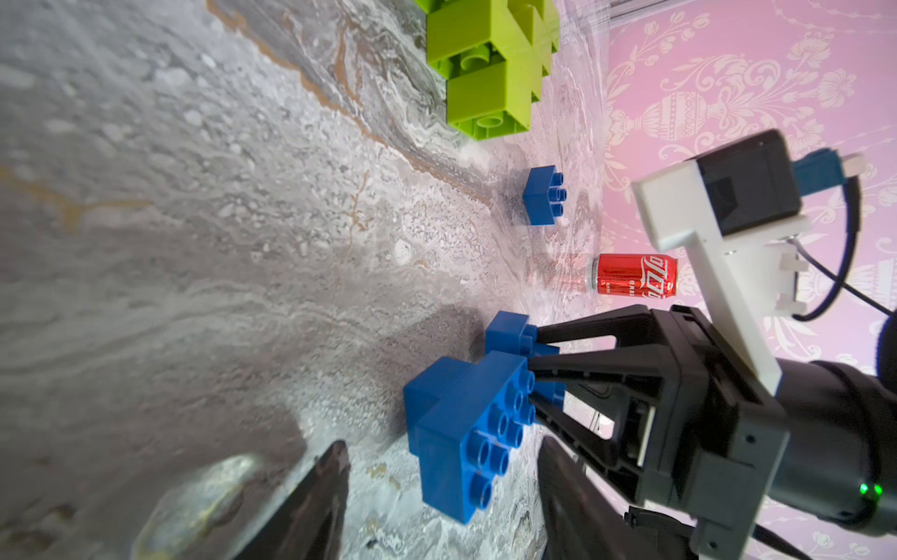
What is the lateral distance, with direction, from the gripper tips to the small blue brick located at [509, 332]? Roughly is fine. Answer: right: 4 centimetres
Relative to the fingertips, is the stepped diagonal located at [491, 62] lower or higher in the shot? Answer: higher
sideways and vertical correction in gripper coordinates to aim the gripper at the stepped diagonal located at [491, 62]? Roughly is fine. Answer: right: 2 centimetres, then up: 10 centimetres
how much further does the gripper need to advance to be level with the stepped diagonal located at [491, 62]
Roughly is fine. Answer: 10 centimetres
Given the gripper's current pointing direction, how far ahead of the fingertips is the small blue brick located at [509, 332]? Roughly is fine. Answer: 8 centimetres
